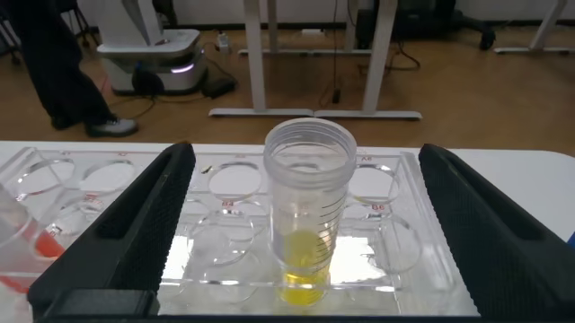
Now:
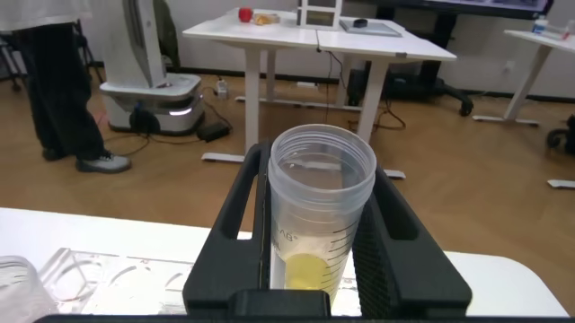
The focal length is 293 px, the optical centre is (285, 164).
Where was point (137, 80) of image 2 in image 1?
[133, 39]
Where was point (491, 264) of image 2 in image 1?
[531, 159]
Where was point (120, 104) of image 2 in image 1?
[120, 66]
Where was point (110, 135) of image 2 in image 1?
[115, 100]
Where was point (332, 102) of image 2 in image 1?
[341, 47]
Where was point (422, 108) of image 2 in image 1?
[438, 45]
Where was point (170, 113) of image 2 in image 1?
[172, 71]
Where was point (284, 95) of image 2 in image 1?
[289, 44]
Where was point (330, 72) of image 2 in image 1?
[335, 15]
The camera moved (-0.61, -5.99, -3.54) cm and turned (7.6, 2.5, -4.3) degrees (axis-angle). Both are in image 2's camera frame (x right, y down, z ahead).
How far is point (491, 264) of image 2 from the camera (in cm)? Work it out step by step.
Match in image 1: (531, 159)
Lens distortion: small
Corrected for the turn = (531, 159) rotated by (-7.6, -2.5, 4.3) degrees = (511, 215)
Parallax in y = 215 - 264 = -49 px
Pixels from centre = 215 - 164 = 51 px
Depth = (focal length · move down - pixels from centre · move ahead) / parallax = (293 · (-5.99) - 51 · (-3.54)) / (-49) = (-1755.07 - (-180.54)) / (-49) = -1574.53 / (-49) = 32.1 cm
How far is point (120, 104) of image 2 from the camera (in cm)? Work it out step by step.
Match in image 1: (120, 66)
Lens distortion: small
Corrected for the turn = (120, 66) rotated by (-7.6, -2.5, 4.3) degrees = (116, 93)
Parallax in y = 93 - 104 = -11 px
Pixels from centre = 93 - 164 = -71 px
Depth = (focal length · move down - pixels from centre · move ahead) / parallax = (293 · (-5.99) - (-71) · (-3.54)) / (-11) = (-1755.07 - 251.34) / (-11) = -2006.41 / (-11) = 182.4 cm
